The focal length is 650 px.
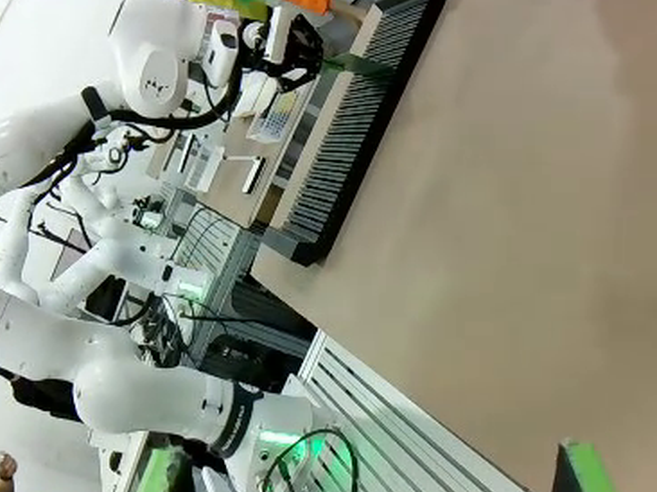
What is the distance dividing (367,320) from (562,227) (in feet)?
0.962

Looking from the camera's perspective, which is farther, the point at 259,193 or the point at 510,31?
the point at 259,193

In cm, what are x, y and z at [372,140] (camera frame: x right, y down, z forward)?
(6.2, -14.9, 90.6)

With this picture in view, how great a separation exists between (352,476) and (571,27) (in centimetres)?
66.1

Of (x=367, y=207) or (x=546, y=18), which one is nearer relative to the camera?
(x=546, y=18)

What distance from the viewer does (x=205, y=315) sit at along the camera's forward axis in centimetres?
205.7

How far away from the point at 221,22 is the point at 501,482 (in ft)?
2.380

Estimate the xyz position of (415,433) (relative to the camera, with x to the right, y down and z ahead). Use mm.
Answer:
(114, 246, 818)

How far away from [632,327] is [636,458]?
9.0 centimetres

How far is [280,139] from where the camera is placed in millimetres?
2039

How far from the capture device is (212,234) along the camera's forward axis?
2397 mm

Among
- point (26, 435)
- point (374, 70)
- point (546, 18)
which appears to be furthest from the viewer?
point (26, 435)

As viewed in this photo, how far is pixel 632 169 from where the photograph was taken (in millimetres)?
455

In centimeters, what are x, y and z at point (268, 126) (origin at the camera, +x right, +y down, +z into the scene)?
(-20.6, -40.8, 217.7)

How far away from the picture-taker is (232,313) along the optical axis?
2.108 metres

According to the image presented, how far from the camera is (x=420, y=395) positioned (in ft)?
1.921

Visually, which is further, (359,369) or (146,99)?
(359,369)

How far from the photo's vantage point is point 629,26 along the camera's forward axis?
20.27 inches

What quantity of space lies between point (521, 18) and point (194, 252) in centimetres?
202.4

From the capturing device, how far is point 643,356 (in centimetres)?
38.1

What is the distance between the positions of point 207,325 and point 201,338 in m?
0.046

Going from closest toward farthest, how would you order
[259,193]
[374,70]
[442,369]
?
[442,369] → [374,70] → [259,193]

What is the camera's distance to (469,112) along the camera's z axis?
0.714 meters
